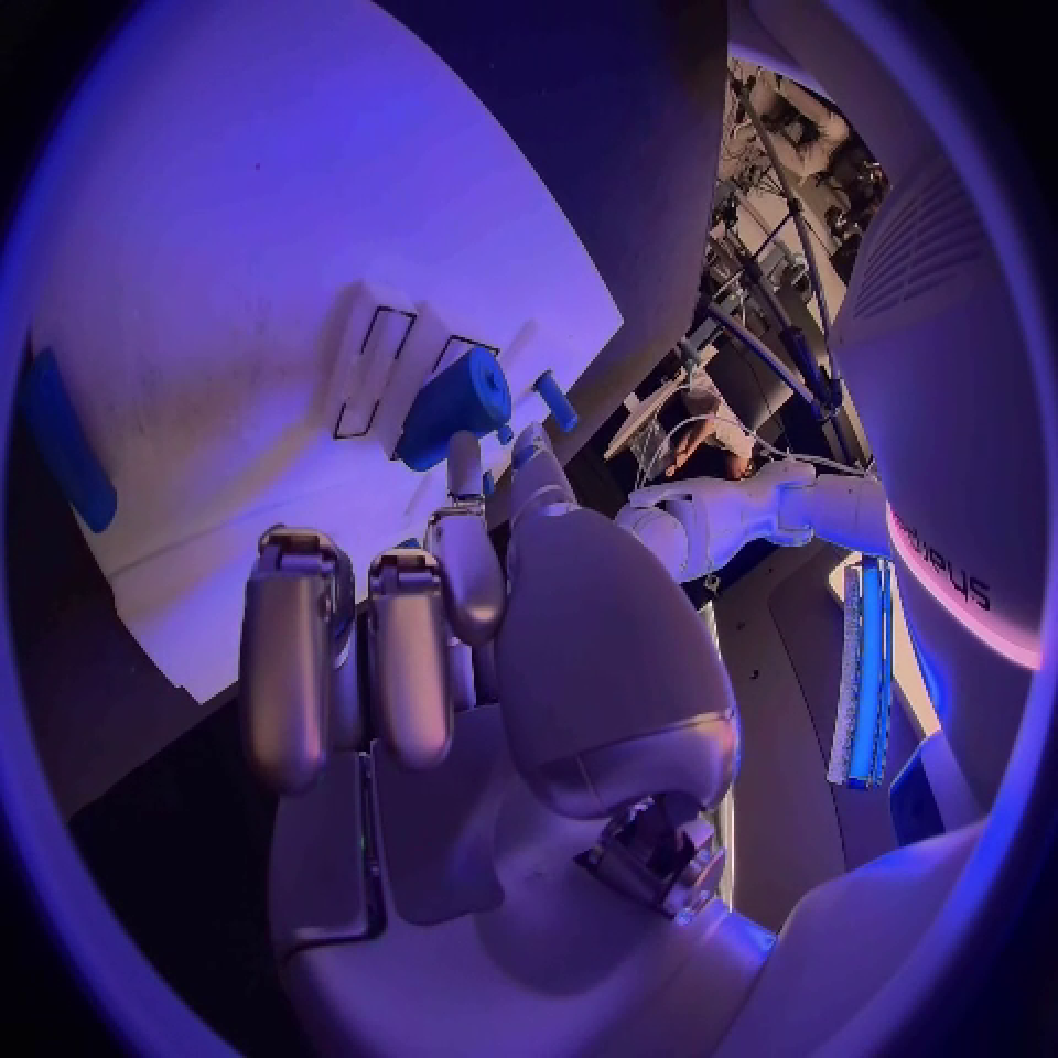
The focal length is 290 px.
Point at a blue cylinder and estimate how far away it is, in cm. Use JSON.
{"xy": [472, 395], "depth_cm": 11.6}
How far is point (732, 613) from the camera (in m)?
2.43
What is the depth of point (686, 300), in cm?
38.3
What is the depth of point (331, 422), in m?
0.11
